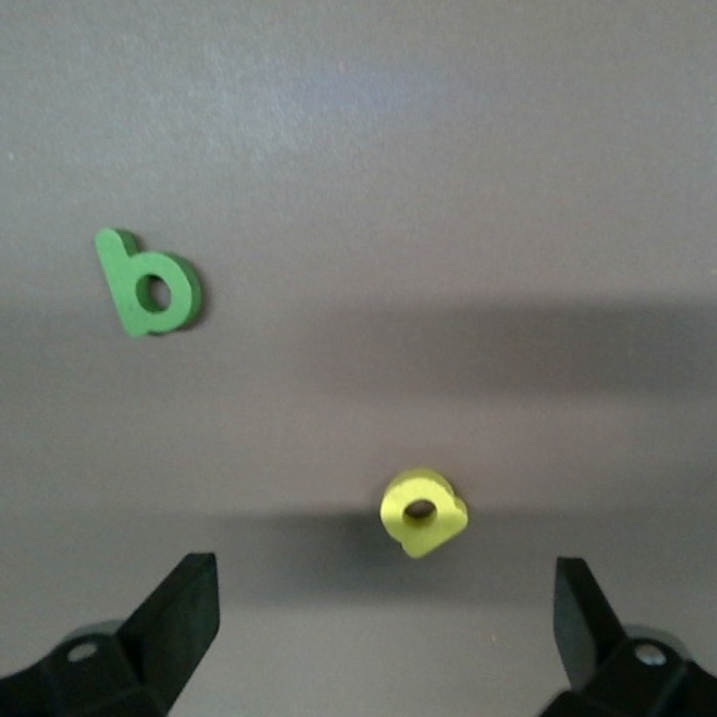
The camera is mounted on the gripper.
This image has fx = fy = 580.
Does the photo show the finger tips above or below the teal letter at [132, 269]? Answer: below
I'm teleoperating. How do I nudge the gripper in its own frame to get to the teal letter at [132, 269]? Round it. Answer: 3 inches left; 3 inches up; 1 inch forward
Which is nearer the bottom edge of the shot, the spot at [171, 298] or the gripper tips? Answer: the gripper tips
